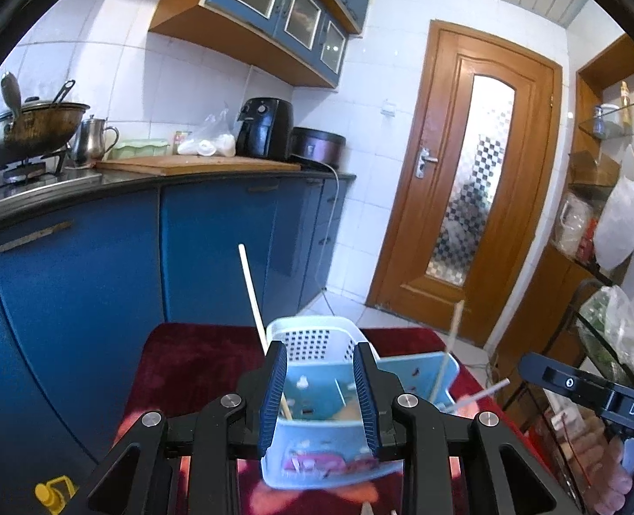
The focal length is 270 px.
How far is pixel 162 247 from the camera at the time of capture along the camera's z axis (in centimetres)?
52.7

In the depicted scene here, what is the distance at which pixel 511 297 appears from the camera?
1310 millimetres

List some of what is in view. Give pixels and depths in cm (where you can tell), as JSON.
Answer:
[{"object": "dark red cloth", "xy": [187, 364], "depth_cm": 34.2}, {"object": "pale chopstick", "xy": [252, 297]}, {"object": "white perforated basket", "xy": [310, 335], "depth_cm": 37.5}, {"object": "light blue utensil caddy", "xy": [323, 456], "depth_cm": 17.8}]

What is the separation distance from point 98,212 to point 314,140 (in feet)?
3.734

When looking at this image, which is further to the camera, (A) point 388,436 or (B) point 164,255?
(B) point 164,255

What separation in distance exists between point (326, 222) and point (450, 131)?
2.877ft

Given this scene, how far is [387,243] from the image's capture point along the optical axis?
157.3 cm

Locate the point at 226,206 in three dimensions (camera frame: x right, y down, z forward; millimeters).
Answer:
(-241, -140, 690)

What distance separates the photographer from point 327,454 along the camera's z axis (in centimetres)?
17.8

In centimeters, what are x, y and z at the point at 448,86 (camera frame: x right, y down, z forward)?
(73.0, -98.7, 117.4)

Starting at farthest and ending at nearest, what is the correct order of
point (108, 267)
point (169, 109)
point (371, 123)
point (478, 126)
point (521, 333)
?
point (371, 123) > point (478, 126) > point (521, 333) > point (169, 109) > point (108, 267)

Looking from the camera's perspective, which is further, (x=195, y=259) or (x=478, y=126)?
(x=478, y=126)

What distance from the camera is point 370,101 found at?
138.6cm

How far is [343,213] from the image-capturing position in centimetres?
164.2

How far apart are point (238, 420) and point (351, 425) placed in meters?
0.121

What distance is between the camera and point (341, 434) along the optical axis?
167 millimetres

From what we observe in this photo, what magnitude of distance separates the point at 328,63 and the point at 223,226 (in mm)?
1168

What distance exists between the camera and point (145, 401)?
258 millimetres
